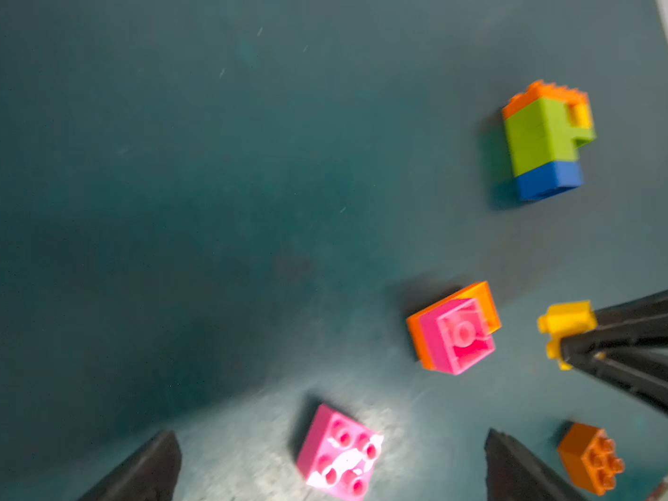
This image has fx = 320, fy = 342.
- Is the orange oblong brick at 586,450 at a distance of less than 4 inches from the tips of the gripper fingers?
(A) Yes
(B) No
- B
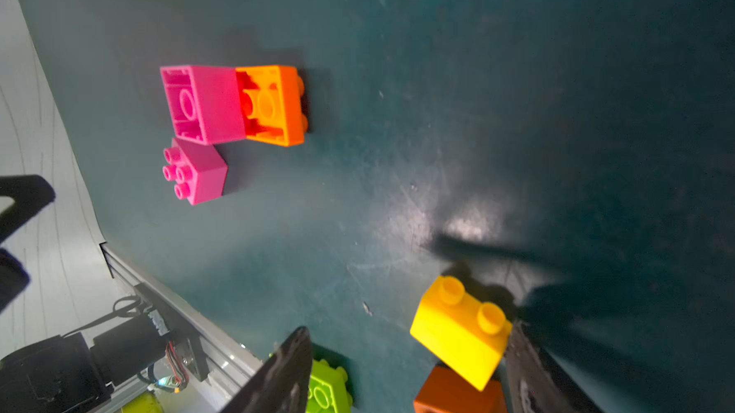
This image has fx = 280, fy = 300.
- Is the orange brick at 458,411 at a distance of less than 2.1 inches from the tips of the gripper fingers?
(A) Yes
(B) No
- A
